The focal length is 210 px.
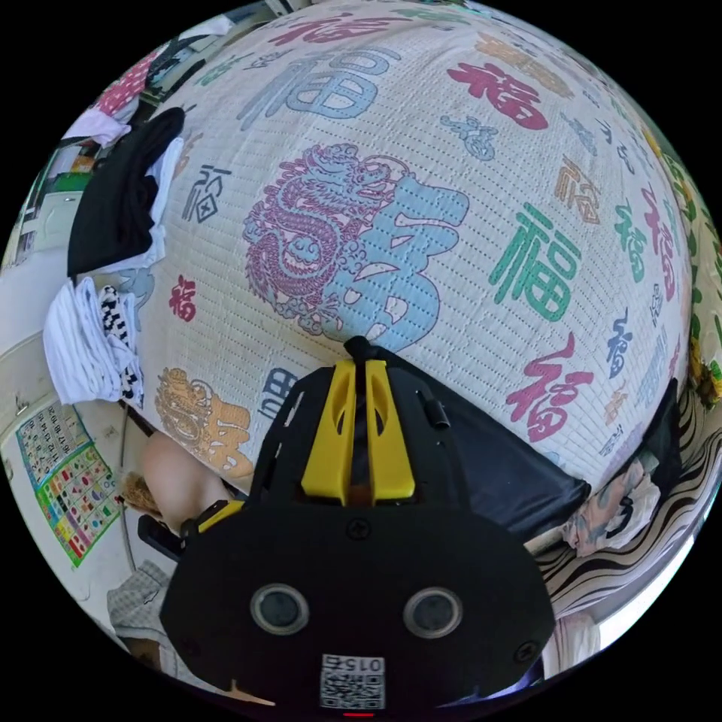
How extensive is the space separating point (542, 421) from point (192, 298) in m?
0.363

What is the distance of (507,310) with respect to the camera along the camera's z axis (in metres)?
0.133

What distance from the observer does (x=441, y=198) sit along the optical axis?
4.54 inches

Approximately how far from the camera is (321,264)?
0.142 m

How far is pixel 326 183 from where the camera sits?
121 millimetres

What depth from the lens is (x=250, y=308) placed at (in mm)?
160

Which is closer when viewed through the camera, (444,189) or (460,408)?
(444,189)

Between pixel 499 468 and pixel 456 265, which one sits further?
pixel 499 468

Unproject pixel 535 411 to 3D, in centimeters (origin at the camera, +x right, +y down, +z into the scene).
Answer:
(16.1, 4.2, 15.2)

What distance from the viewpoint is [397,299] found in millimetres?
144

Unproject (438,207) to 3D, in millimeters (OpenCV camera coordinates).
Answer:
(55, -112, 118)

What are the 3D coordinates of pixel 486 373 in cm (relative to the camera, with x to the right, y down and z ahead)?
(9.9, 0.5, 15.0)

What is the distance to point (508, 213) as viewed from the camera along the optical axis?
0.361 ft

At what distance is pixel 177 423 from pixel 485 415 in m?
0.375

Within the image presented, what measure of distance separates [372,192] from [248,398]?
0.684ft

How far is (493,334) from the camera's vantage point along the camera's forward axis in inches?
5.54

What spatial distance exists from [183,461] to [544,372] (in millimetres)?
494

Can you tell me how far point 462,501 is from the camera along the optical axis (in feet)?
0.179

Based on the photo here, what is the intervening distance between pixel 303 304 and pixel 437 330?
10.2 cm

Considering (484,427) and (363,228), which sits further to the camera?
(484,427)

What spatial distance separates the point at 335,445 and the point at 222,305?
16.9cm
